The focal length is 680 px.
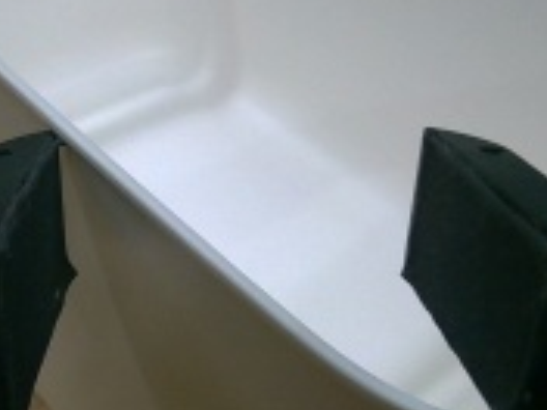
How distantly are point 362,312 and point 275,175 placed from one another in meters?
0.074

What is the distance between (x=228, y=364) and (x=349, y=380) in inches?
0.93

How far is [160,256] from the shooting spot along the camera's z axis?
0.099 metres

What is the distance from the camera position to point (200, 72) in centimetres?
33.3

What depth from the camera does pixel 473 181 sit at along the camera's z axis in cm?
9.7

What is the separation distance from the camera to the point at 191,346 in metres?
0.105

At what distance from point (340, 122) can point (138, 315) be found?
210mm

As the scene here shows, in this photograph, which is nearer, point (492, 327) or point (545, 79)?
point (492, 327)

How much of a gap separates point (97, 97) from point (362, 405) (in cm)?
25.9

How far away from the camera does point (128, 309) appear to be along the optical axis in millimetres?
120

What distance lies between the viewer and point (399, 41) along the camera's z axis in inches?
11.48

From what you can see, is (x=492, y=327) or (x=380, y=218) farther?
(x=380, y=218)

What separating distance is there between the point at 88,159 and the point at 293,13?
0.231 meters

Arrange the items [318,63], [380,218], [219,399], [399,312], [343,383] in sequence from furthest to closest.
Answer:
1. [318,63]
2. [380,218]
3. [399,312]
4. [219,399]
5. [343,383]

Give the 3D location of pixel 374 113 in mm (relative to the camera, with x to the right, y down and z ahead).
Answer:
(44, -40, 305)

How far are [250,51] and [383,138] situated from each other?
79 mm

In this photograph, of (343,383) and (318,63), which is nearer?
(343,383)

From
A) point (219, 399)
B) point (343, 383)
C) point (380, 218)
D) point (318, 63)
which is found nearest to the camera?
point (343, 383)

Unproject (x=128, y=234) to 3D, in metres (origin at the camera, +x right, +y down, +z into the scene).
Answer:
(-0.022, 0.005, 0.102)

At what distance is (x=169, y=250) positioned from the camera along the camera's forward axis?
0.316 feet

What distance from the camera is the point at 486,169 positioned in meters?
0.098

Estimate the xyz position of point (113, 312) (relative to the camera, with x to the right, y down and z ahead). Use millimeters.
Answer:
(-31, 21, 128)

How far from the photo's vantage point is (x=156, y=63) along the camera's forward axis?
330mm
